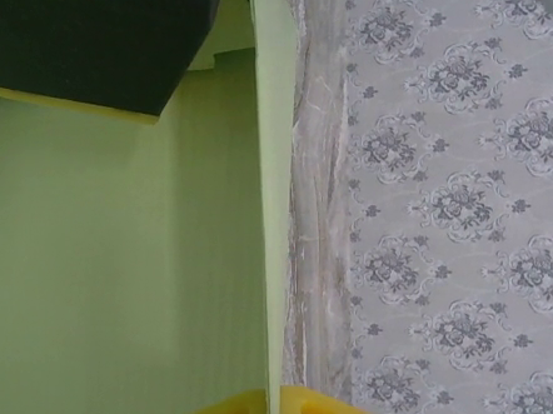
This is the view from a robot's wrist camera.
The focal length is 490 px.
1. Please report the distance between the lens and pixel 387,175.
47.5 cm
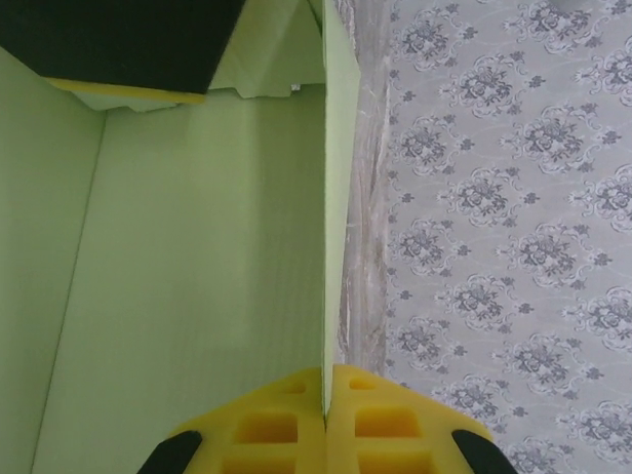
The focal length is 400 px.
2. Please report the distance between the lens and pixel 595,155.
37.8 cm
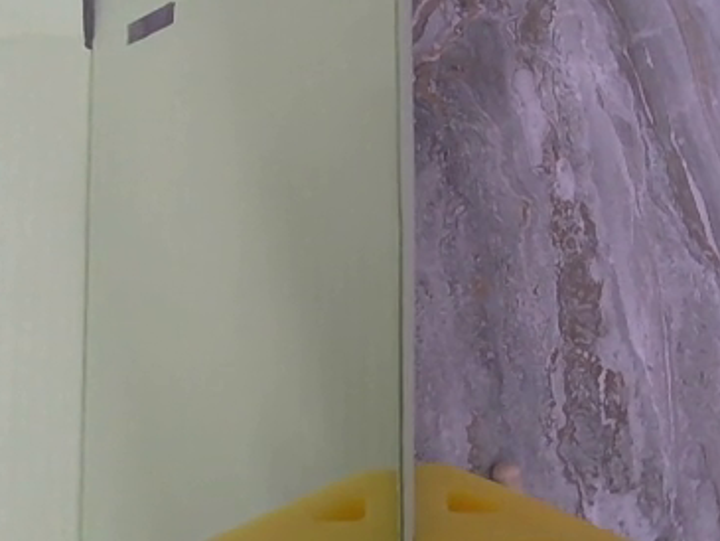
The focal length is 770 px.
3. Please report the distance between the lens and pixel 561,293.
30.4 cm
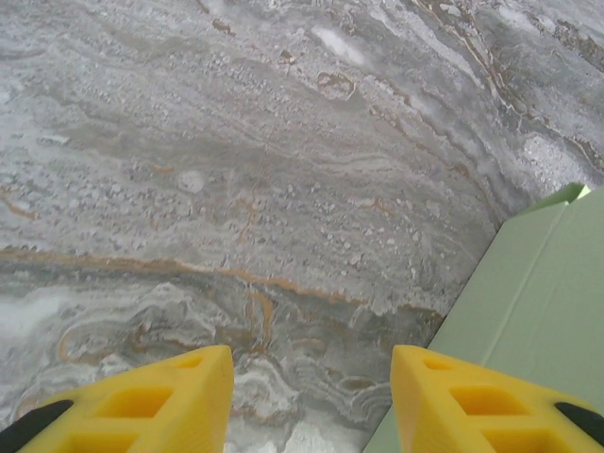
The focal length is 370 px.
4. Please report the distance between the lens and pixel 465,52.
23.9 cm
